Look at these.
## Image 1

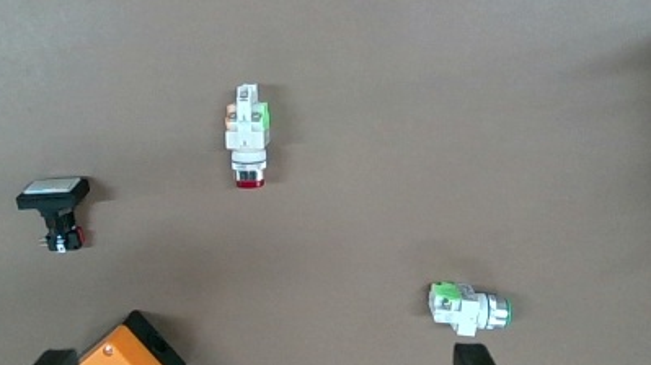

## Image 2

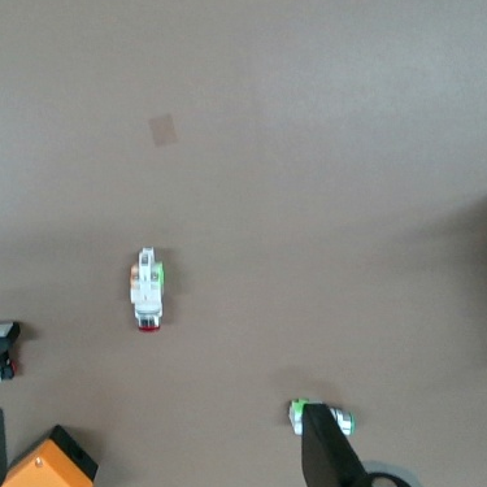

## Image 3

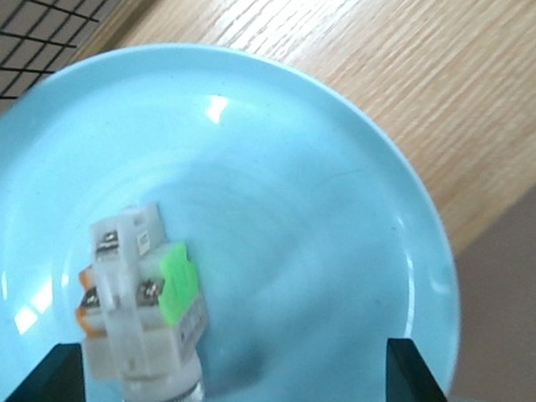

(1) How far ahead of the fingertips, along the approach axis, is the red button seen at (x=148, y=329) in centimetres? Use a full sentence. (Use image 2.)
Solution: Counting only the direction the gripper points, the red button seen at (x=148, y=329) is ahead of the jaw tips by 34.6 cm.
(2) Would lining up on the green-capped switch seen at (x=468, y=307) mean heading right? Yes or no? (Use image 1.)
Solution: yes
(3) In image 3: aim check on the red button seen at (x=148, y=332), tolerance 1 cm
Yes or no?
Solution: no
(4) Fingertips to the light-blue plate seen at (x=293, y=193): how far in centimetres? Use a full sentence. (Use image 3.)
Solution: The light-blue plate seen at (x=293, y=193) lies roughly 5.6 cm from the fingertips.
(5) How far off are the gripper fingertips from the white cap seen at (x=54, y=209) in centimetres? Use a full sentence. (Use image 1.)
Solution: Measured at the fingertips, my distance to the white cap seen at (x=54, y=209) is 40.5 cm.
